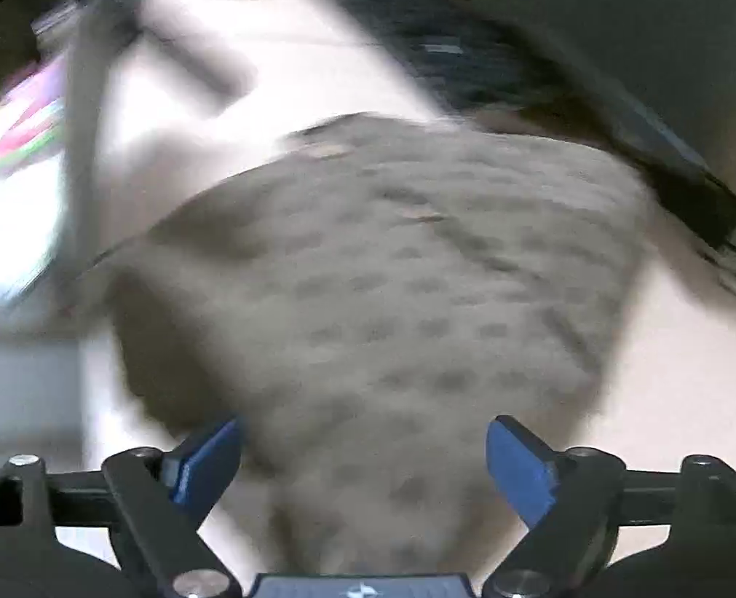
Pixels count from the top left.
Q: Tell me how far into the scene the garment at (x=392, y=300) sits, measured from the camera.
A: 23.5 cm
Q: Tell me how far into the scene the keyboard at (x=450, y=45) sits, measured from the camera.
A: 49.4 cm
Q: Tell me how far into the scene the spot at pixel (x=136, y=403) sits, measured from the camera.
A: 22.0 cm
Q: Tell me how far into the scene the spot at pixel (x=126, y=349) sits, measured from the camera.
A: 23.2 cm
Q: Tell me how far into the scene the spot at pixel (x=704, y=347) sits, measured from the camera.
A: 33.9 cm
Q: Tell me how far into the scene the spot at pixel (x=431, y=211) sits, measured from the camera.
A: 27.1 cm
